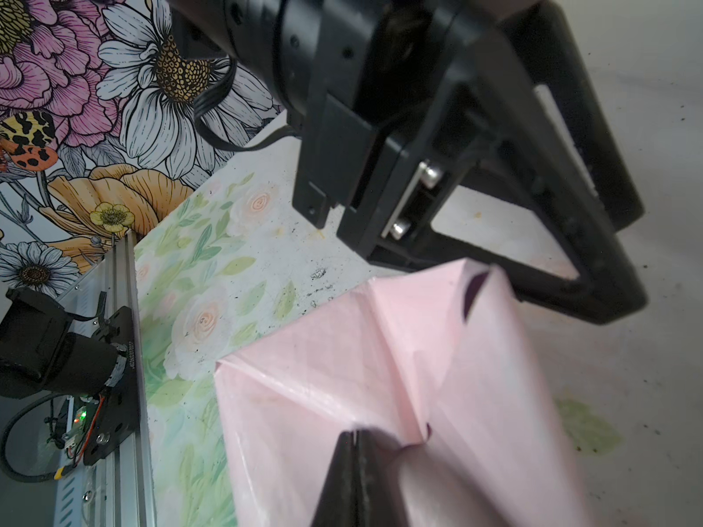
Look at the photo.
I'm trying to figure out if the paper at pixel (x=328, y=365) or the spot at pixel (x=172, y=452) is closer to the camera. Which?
the paper at pixel (x=328, y=365)
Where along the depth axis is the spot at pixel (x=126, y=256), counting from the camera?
549 mm
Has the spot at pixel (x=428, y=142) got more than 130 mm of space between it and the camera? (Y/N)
N
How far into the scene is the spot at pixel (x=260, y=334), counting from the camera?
314 mm
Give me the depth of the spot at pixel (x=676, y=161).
226 mm
